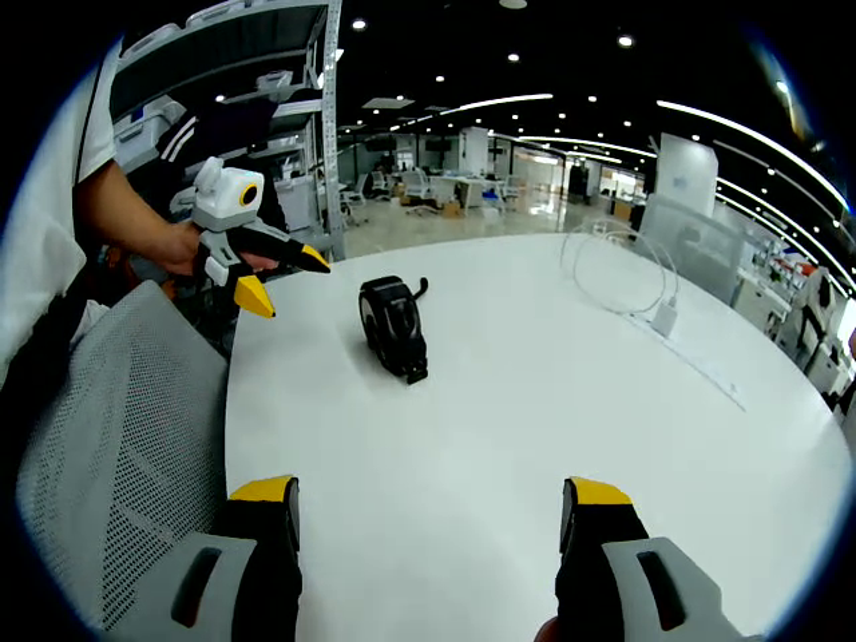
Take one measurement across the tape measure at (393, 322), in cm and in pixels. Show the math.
Real span ≈ 10.1 cm
Edges: (393, 276), (393, 375)
Apparent span = 375 − 276 = 99 px
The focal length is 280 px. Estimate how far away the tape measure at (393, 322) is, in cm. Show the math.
Depth = focal length × real span / apparent span = 280 × 10.1 / 99 = 28.6 cm
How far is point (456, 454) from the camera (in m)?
0.213
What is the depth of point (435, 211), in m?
4.146
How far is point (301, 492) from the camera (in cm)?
17.7
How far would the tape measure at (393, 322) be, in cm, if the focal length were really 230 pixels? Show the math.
Depth = focal length × real span / apparent span = 230 × 10.1 / 99 = 23.5 cm
